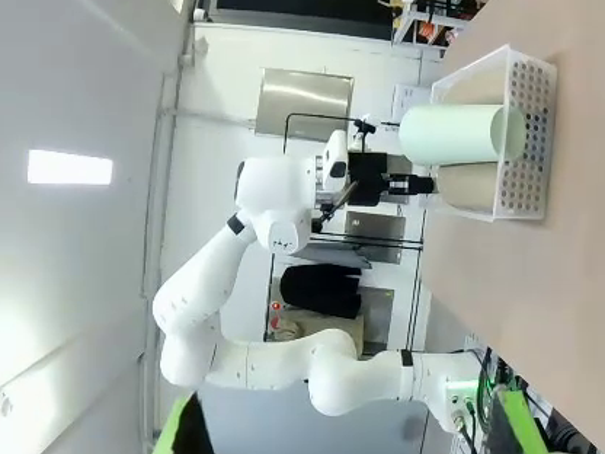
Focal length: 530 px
1. Which is further off, pixel [31, 195] or pixel [341, 445]?
pixel [341, 445]
2. Which is further off, pixel [112, 352] or pixel [255, 268]?
pixel [255, 268]
3. Which is further off, pixel [271, 88] or pixel [74, 447]?
pixel [271, 88]
